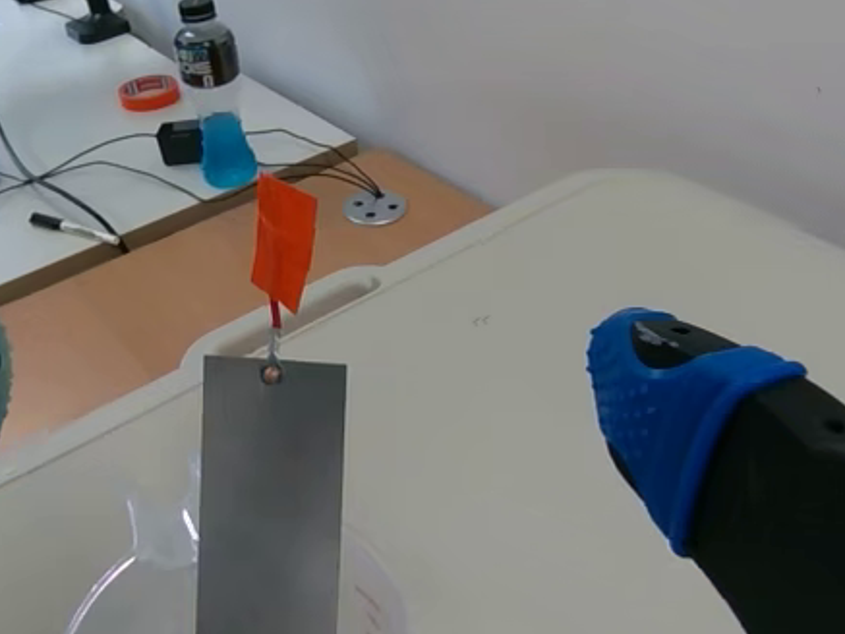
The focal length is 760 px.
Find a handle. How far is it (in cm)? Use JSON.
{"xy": [281, 240], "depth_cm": 19.6}
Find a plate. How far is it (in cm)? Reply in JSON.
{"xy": [271, 573], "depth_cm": 21.4}
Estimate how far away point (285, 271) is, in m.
0.200
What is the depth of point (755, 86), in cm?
56.4
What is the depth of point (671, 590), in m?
0.282
